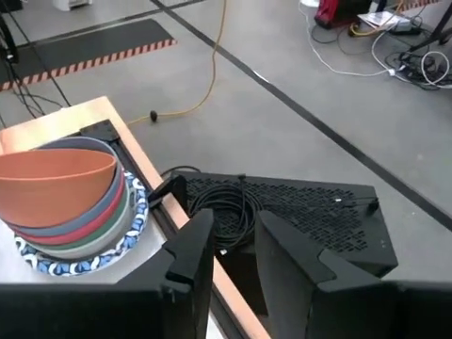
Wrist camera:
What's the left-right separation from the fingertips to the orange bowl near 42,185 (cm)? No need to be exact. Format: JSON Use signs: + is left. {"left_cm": 17}
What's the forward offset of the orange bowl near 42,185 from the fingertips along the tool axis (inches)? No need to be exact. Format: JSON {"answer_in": 7}
